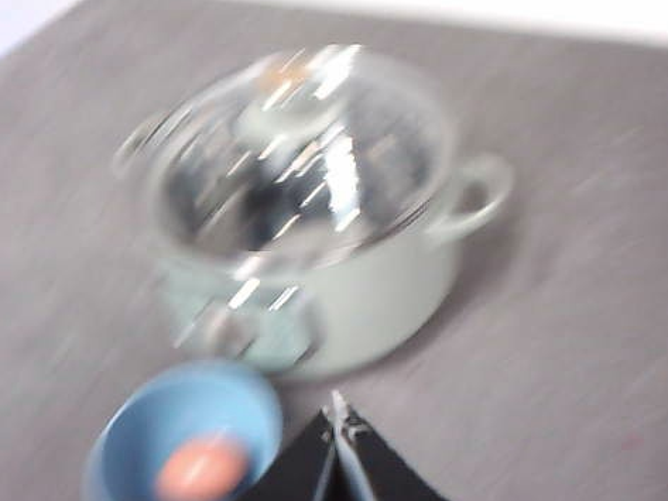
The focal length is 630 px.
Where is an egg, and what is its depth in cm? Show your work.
Position in the image: (209, 465)
Opposite edges: (154, 494), (243, 450)
Size in the image = √((243 - 154)² + (494 - 450)²) = 99 px
Actual size ≈ 6.9 cm
Depth = focal length · actual size / size in the image = 630 · 6.9 / 99 = 43.9 cm
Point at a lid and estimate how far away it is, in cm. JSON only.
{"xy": [235, 175], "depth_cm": 53.5}
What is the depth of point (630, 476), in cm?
42.1
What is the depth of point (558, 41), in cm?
77.3
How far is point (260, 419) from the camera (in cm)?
44.8
